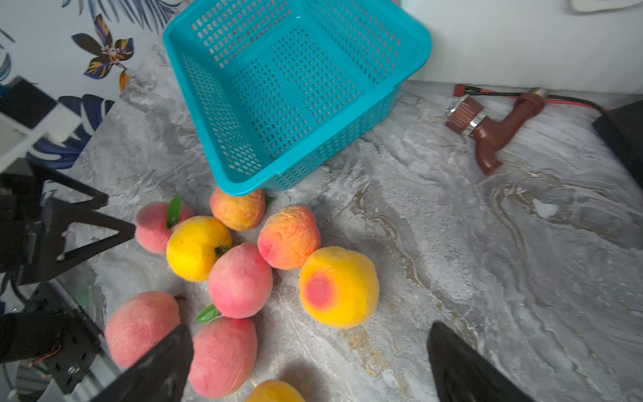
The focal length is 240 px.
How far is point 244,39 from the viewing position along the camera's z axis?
1.437 ft

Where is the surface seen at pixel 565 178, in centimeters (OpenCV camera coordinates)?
(26.3, -2.3, 26.9)

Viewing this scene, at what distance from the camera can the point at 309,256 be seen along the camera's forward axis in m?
0.268

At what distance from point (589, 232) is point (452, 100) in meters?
0.194

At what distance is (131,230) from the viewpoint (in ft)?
0.849

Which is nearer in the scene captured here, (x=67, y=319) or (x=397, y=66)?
(x=397, y=66)

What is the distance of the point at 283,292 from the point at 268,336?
0.169 feet

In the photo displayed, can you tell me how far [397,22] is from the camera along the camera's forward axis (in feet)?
0.843

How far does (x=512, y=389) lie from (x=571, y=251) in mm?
270

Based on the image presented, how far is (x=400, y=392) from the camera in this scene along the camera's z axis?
24.6 cm

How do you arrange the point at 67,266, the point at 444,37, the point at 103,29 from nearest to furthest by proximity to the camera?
the point at 67,266
the point at 444,37
the point at 103,29

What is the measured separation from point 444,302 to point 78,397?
0.516 meters

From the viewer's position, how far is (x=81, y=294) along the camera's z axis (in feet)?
1.299

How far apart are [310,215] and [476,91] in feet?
0.854

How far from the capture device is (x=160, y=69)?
0.532 meters

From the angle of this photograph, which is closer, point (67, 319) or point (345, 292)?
point (345, 292)

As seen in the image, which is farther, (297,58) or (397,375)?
(297,58)

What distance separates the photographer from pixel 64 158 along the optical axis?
0.538m

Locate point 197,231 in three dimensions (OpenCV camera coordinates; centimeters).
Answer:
(-15.5, 3.5, 29.2)

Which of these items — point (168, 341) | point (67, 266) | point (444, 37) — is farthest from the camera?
point (444, 37)

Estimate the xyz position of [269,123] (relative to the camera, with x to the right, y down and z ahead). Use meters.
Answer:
(-0.087, -0.119, 0.393)

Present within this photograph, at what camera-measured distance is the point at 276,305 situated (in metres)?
0.305

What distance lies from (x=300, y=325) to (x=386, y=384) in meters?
0.108
